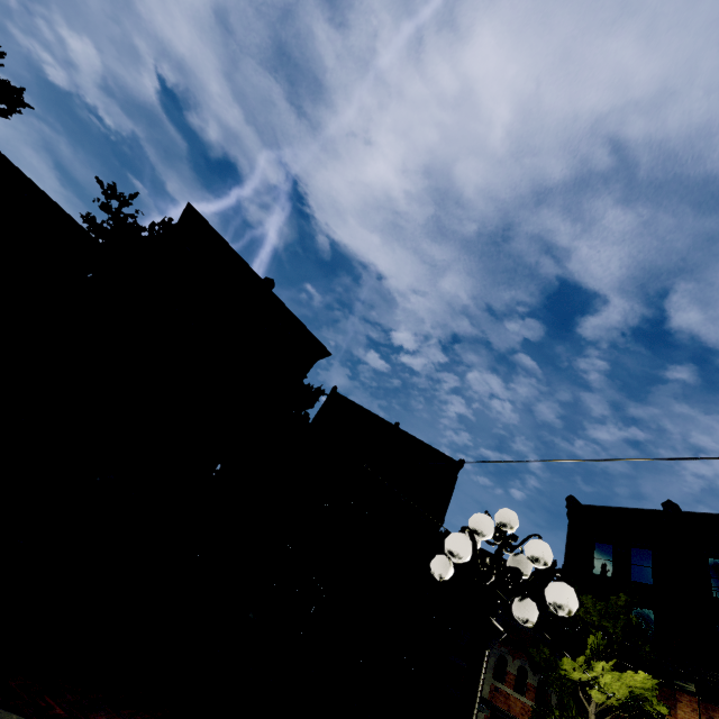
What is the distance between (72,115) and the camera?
2864 inches

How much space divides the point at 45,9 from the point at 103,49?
31.2 ft

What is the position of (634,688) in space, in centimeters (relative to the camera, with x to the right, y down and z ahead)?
(1076, 1287, 1408)

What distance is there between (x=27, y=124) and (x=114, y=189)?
8972 cm

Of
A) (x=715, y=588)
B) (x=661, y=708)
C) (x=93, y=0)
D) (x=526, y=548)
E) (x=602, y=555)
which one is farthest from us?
(x=93, y=0)

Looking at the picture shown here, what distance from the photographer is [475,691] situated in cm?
295

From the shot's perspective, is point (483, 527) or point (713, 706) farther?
point (713, 706)

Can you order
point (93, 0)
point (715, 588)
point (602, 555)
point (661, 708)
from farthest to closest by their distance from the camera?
1. point (93, 0)
2. point (602, 555)
3. point (715, 588)
4. point (661, 708)

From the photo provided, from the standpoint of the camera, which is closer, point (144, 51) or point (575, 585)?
point (575, 585)

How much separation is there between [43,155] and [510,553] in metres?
102

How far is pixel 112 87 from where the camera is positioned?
2963 inches

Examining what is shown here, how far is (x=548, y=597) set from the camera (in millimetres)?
3020

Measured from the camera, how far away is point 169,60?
78625 millimetres

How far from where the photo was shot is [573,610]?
293cm

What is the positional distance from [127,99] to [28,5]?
18502mm

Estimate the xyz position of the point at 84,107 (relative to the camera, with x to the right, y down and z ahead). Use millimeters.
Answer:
(-56206, -51609, 73562)

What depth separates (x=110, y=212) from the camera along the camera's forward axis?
12.1 metres

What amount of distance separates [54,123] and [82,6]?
22997 mm

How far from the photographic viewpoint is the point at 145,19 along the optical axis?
2955 inches

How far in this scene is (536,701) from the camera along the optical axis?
17.2m

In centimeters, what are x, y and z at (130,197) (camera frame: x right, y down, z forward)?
(-762, -541, 1198)

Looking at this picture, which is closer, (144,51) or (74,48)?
(74,48)

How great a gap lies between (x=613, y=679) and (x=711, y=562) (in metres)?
8.52
